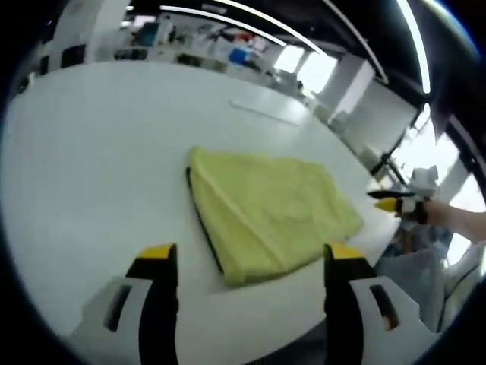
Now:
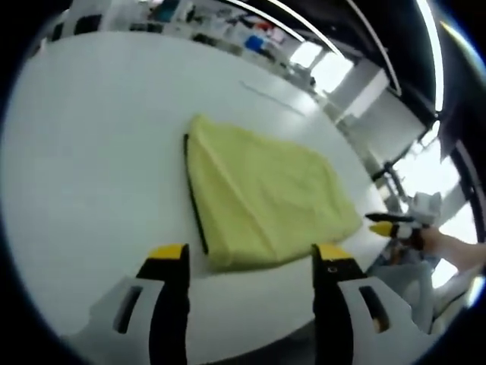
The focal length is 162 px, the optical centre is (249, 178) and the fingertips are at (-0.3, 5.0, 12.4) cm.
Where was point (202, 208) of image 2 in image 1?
[213, 236]
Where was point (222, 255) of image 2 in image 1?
[235, 274]
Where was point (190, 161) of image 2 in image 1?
[195, 194]
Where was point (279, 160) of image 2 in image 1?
[275, 177]
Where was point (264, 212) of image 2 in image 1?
[268, 230]
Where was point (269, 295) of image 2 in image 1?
[280, 302]
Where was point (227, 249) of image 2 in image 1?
[240, 268]
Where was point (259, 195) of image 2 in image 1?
[261, 215]
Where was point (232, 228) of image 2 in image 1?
[241, 249]
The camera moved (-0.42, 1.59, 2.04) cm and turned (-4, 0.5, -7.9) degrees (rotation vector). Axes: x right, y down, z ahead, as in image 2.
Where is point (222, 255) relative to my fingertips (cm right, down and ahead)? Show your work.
In image 1: (235, 274)
Lens distortion: too large to triangulate
Depth by eye: about 13.1 cm
Right of the camera: about -2.4 cm
Down from the camera: about 6.8 cm
Offset = (right, down, depth) - fingertips = (-2.4, 6.8, 13.1) - (-0.3, 5.0, 12.4) = (-2.1, 1.8, 0.7) cm
Between the fingers? maybe
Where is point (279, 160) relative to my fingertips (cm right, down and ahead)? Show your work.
In image 1: (275, 177)
Lens distortion: small
Corrected for the turn = (275, 177) rotated by (4, -0.5, 7.9) degrees = (274, 169)
Shift in y = 169 - 160 = 9 px, too small to triangulate
Depth by eye: about 27.6 cm
Right of the camera = (x - centre x) * depth / focal length = (279 - 249) * 27.6 / 162 = 5.1 cm
Down from the camera = (y - centre y) * depth / focal length = (160 - 178) * 27.6 / 162 = -3.1 cm
Offset = (right, down, depth) - fingertips = (5.1, -3.1, 27.6) - (-0.3, 5.0, 12.4) = (5.4, -8.1, 15.2) cm
Between the fingers? no
